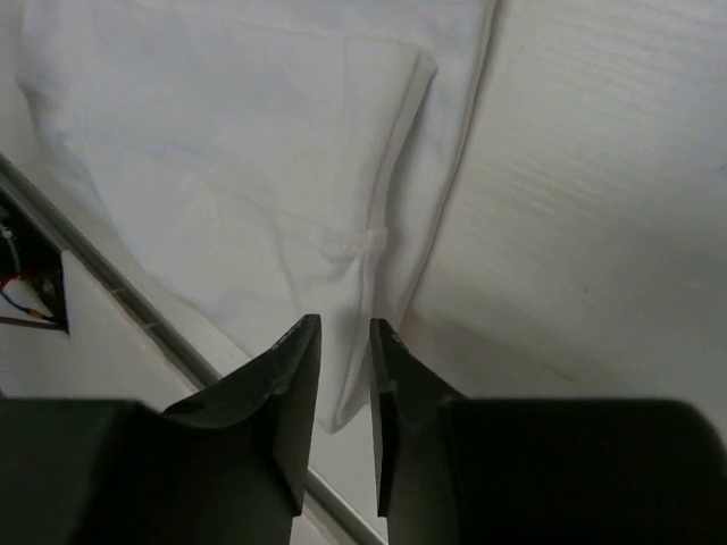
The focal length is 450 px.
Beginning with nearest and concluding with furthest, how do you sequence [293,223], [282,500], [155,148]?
[282,500], [293,223], [155,148]

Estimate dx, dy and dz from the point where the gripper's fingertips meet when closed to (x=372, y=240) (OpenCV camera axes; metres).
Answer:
(0.009, -0.031, 0.018)

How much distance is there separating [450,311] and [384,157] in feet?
0.220

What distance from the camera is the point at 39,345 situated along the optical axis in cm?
58.2

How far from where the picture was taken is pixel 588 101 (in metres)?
0.131

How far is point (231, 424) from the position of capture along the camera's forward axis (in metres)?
0.060

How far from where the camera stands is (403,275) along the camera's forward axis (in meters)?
0.184

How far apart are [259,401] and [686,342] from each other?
129 mm

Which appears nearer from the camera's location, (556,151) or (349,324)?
(556,151)

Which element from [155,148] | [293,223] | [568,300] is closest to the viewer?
[568,300]

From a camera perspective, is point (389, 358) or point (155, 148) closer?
point (389, 358)

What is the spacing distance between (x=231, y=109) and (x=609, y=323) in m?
0.196

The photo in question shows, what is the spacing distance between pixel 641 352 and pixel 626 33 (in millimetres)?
95

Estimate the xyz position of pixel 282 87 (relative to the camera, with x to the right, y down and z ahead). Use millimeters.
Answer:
(-37, -87, 202)

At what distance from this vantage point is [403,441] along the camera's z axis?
2.40 inches

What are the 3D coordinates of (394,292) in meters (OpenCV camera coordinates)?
(0.013, 0.006, 0.189)

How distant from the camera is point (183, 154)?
26.1 centimetres

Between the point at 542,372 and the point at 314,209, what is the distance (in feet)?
0.383

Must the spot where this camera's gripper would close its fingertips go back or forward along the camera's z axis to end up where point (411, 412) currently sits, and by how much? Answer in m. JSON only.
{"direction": "back", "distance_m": 0.078}

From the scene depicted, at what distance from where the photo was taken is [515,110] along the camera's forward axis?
0.476 ft

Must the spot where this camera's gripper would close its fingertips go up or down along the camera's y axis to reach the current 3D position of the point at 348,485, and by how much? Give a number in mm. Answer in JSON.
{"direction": "down", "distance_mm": 104}

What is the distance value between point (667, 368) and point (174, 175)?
0.265 metres

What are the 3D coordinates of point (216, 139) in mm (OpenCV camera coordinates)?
(-79, -75, 237)

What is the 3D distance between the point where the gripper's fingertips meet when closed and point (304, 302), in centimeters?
5.1

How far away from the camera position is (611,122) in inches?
5.09

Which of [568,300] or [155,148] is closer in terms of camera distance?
[568,300]

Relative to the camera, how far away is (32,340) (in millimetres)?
593
